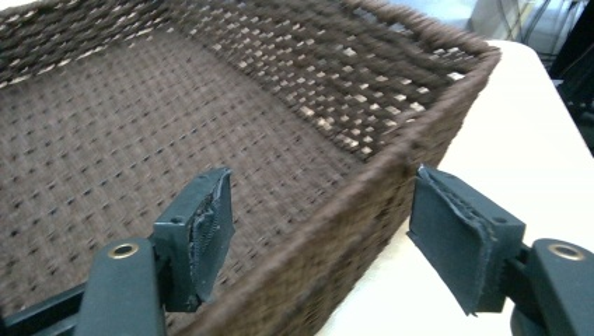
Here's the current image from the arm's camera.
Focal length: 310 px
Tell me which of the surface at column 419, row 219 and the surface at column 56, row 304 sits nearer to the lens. The surface at column 56, row 304
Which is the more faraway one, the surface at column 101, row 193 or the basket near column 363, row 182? The surface at column 101, row 193
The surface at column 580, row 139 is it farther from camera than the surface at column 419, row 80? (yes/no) Yes
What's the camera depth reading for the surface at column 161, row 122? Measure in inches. 10.8 inches
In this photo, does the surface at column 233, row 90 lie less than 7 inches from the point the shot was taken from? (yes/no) No
